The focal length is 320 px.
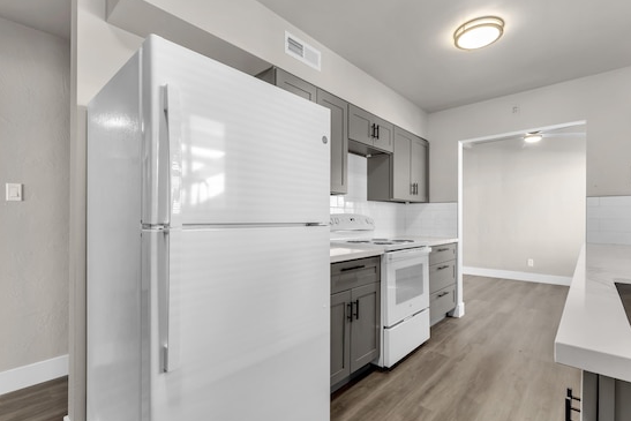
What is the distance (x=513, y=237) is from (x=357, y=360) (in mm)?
4966

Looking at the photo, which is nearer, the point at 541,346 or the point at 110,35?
the point at 110,35

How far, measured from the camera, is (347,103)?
2.83 meters

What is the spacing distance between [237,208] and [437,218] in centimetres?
338

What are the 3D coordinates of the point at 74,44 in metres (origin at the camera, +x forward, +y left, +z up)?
(1.62, 1.21, 0.83)

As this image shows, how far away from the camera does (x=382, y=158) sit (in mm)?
3535

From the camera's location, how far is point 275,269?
1329 millimetres

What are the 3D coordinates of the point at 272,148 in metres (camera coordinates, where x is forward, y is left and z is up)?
(1.34, 0.18, 0.26)

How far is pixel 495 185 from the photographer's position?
240 inches

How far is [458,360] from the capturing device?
102 inches

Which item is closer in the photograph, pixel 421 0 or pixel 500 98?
pixel 421 0

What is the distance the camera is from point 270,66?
221 centimetres

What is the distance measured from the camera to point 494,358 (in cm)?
265

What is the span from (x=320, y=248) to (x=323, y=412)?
0.83 meters

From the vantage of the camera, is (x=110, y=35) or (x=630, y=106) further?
(x=630, y=106)

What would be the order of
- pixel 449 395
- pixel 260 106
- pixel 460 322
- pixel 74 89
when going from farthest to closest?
pixel 460 322, pixel 449 395, pixel 74 89, pixel 260 106

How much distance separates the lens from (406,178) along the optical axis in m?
3.68

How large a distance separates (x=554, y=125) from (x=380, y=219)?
6.58ft

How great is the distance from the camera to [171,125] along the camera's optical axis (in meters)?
0.99

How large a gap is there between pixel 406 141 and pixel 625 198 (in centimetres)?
202

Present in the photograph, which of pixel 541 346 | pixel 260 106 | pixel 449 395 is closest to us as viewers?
pixel 260 106

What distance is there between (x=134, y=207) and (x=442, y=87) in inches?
132

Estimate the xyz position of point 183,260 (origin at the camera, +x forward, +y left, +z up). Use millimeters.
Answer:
(1029, 426, -162)
